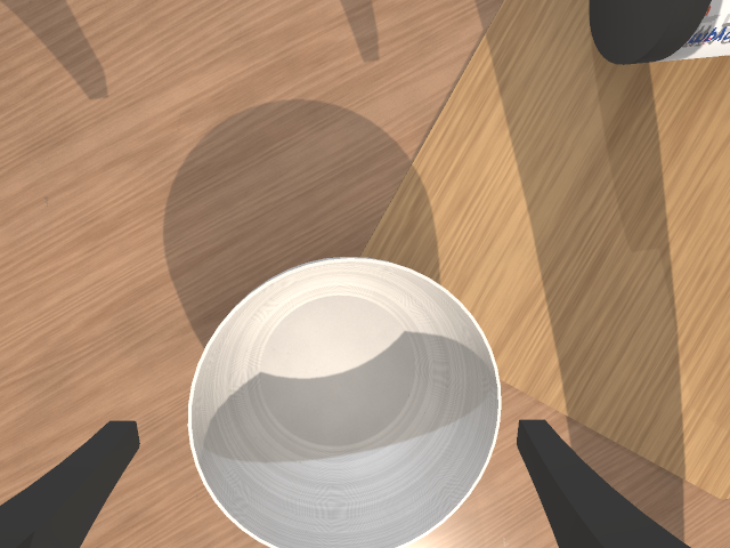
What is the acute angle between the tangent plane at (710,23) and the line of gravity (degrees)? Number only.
41
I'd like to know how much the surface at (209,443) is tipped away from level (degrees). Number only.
83
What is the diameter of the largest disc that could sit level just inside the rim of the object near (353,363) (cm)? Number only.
12.1
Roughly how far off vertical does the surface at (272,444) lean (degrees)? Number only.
39
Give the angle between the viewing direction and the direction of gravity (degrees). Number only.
10
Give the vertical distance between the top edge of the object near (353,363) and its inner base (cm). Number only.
5.5
